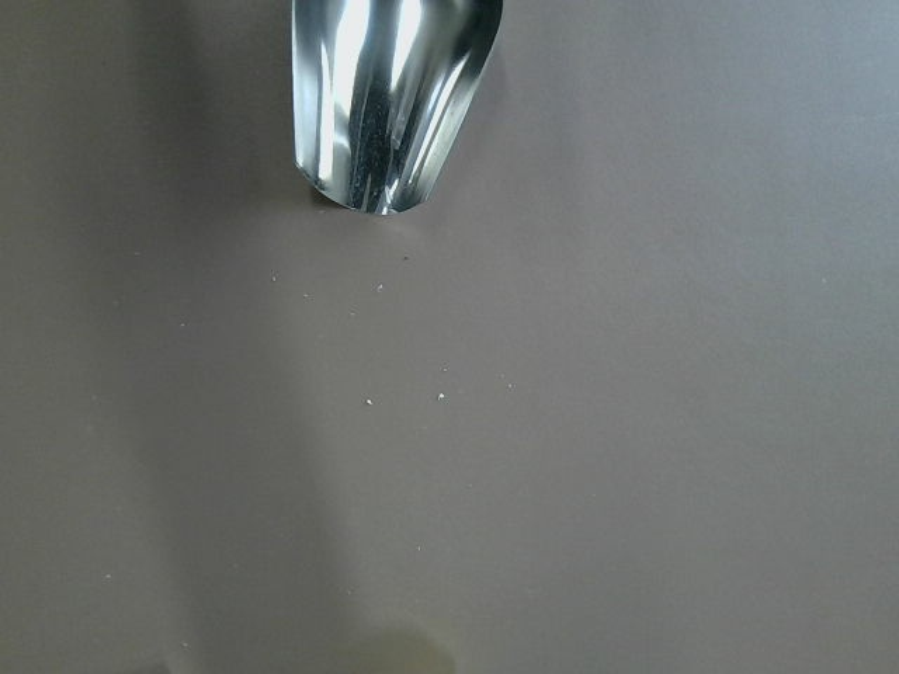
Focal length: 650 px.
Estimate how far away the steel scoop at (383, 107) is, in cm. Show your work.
Real size ≈ 8.3 cm
Opposite edges: (294, 107), (467, 107)
Apparent size = 467 - 294 = 173 px
Depth = focal length × real size / apparent size = 650 × 8.3 / 173 = 31.2 cm
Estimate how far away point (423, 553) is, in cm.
36.3
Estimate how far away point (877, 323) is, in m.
0.363
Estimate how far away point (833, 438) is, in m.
0.369
